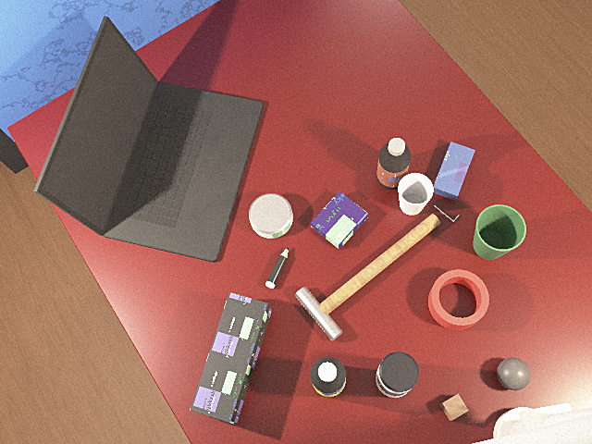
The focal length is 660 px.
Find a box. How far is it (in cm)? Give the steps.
Position in the image: (231, 358)
Edge pixels: (212, 417), (252, 299)
Size in the image = sqrt((252 - 212)**2 + (417 - 299)**2) = 125 px
Real size ~ 21.5 cm
Depth = focal length * real size / size in the image = 660 * 21.5 / 125 = 113.5 cm
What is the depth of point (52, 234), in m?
2.351
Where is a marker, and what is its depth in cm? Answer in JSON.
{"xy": [277, 269], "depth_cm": 126.4}
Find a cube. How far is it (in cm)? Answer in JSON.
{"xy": [454, 407], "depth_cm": 114.7}
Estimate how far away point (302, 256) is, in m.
1.288
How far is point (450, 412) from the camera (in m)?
1.145
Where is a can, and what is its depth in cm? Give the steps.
Position in the image: (270, 215)
Edge pixels: (271, 193), (271, 238)
Size in the image = 238 - 193 = 45 px
Real size ~ 8.9 cm
Depth = focal length * real size / size in the image = 660 * 8.9 / 45 = 130.5 cm
